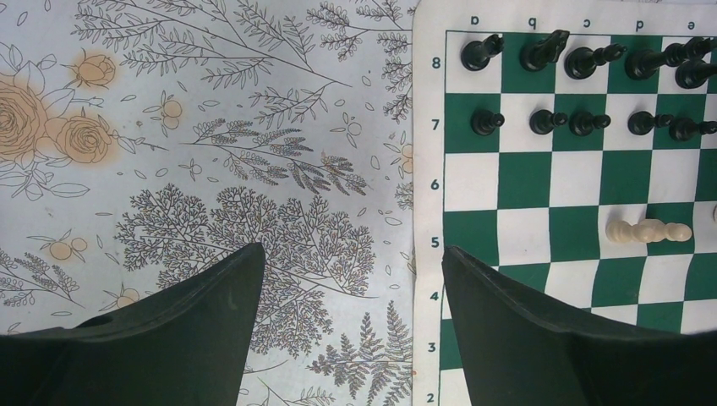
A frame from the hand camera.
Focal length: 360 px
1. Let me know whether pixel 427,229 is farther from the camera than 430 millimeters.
No.
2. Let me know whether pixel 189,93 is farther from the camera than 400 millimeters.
No.
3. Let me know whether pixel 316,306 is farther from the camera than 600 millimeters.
No.
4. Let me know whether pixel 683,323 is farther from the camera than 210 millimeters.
Yes.
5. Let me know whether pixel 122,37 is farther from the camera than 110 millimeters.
Yes.
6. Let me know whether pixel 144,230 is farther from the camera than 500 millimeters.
No.
